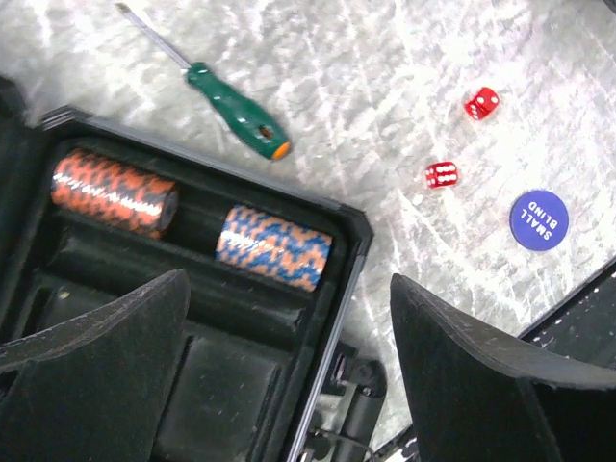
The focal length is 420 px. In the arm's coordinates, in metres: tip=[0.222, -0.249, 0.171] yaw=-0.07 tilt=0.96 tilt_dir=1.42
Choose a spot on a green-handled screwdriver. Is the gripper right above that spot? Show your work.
Green-handled screwdriver: pixel (253, 125)
Where the gripper would land: (275, 272)
Gap right in the image ≈ -0.016 m
Gap up in the image ≈ 0.099 m
Image right, in the arm's axes = (cos(yaw), sin(yaw)) = (cos(-0.07), sin(-0.07)) = (0.998, -0.070)
Image up, in the arm's axes = (-sin(yaw), cos(yaw)) = (0.070, 0.998)
Move = gap right · image right + gap up · image up = -0.016 · (0.998, -0.070) + 0.099 · (0.070, 0.998) = (-0.009, 0.100) m
New position = tip + move = (0.222, -0.249) + (-0.009, 0.100) = (0.213, -0.149) m
Length of the move = √((-0.009)² + 0.100²) = 0.100 m
Lined up (within 0.02 m)? 0.100 ≥ 0.02, so no
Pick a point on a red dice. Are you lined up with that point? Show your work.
Red dice: pixel (480, 106)
Where the gripper would land: (275, 272)
Gap right in the image ≈ 0.152 m
Gap up in the image ≈ 0.124 m
Image right, in the arm's axes = (cos(yaw), sin(yaw)) = (cos(-0.07), sin(-0.07)) = (0.998, -0.070)
Image up, in the arm's axes = (-sin(yaw), cos(yaw)) = (0.070, 0.998)
Move = gap right · image right + gap up · image up = 0.152 · (0.998, -0.070) + 0.124 · (0.070, 0.998) = (0.160, 0.113) m
New position = tip + move = (0.222, -0.249) + (0.160, 0.113) = (0.382, -0.136) m
Length of the move = √(0.160² + 0.113²) = 0.196 m
Lined up (within 0.02 m)? 0.196 ≥ 0.02, so no
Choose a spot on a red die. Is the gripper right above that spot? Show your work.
Red die: pixel (440, 172)
Where the gripper would land: (275, 272)
Gap right in the image ≈ 0.124 m
Gap up in the image ≈ 0.075 m
Image right, in the arm's axes = (cos(yaw), sin(yaw)) = (cos(-0.07), sin(-0.07)) = (0.998, -0.070)
Image up, in the arm's axes = (-sin(yaw), cos(yaw)) = (0.070, 0.998)
Move = gap right · image right + gap up · image up = 0.124 · (0.998, -0.070) + 0.075 · (0.070, 0.998) = (0.129, 0.066) m
New position = tip + move = (0.222, -0.249) + (0.129, 0.066) = (0.351, -0.183) m
Length of the move = √(0.129² + 0.066²) = 0.145 m
Lined up (within 0.02 m)? 0.145 ≥ 0.02, so no
